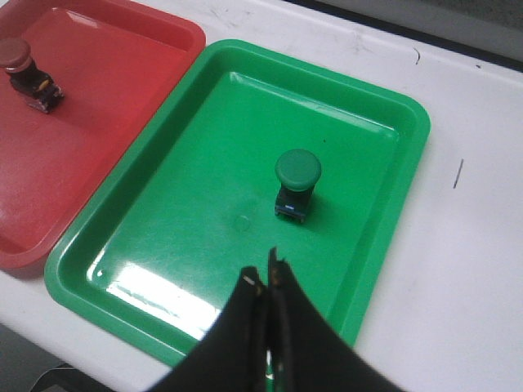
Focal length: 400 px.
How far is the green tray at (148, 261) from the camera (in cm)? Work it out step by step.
True span ~ 32.3 cm
Opposite edges: (180, 358), (288, 57)
Apparent span = sqrt((288 - 180)**2 + (358 - 57)**2) = 320 px
Distance from the camera = focal length * true span / apparent span = 400 * 32.3 / 320 = 40.4 cm
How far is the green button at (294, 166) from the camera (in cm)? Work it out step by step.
True span ~ 3.7 cm
Opposite edges: (282, 154), (313, 184)
Apparent span = sqrt((313 - 282)**2 + (184 - 154)**2) = 43 px
Distance from the camera = focal length * true span / apparent span = 400 * 3.7 / 43 = 34.4 cm
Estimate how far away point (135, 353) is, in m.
0.337
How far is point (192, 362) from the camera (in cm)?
6.9
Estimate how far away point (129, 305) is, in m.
0.354
